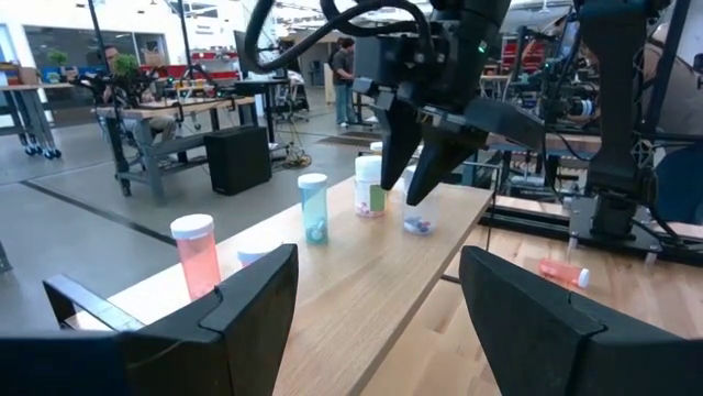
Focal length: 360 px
### To group a napkin with the pink-red bottle at (x=197, y=253), which side of the photo, left or right, should it be placed on?
left

### Which of the pink-red bottle at (x=197, y=253) or the green bottle at (x=313, y=207) would a right-to-left scan of the image pass over first?
the green bottle

